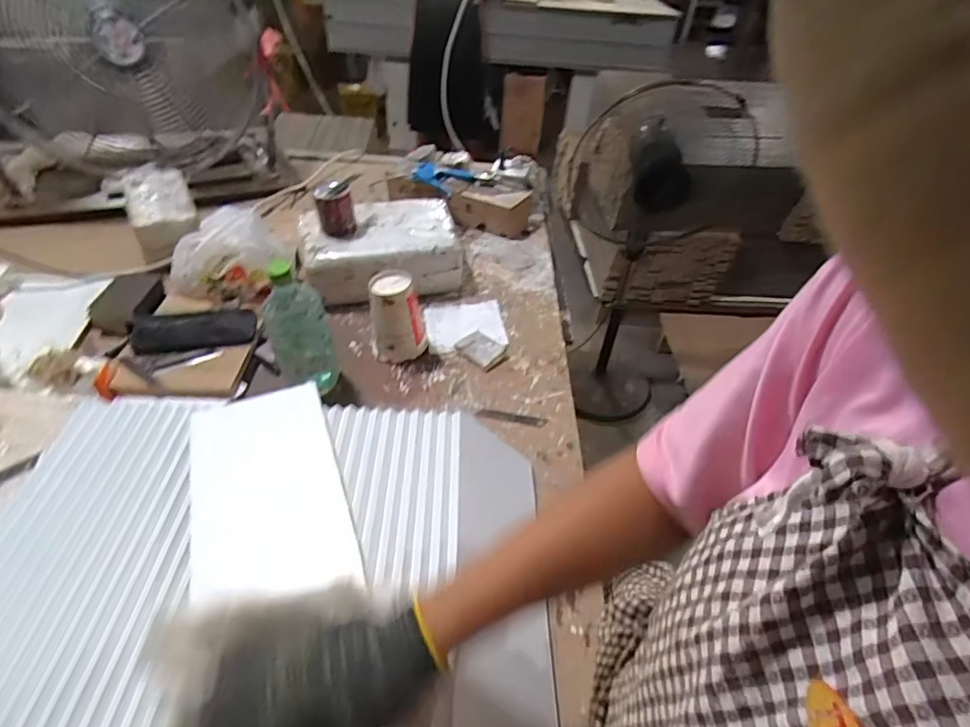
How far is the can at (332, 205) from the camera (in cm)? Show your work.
Edge pixels: (331, 180), (341, 239)
True span ≈ 10.4 cm
Apparent span = sqrt((341 - 331)^2 + (239 - 180)^2) = 60 px
Focal length ≈ 530 px
Distance = focal length * true span / apparent span = 530 * 10.4 / 60 = 91.9 cm
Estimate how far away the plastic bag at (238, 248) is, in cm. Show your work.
Edge pixels: (171, 256), (294, 255)
True span ≈ 20.9 cm
Apparent span = sqrt((294 - 171)^2 + (256 - 255)^2) = 123 px
Distance = focal length * true span / apparent span = 530 * 20.9 / 123 = 90.1 cm
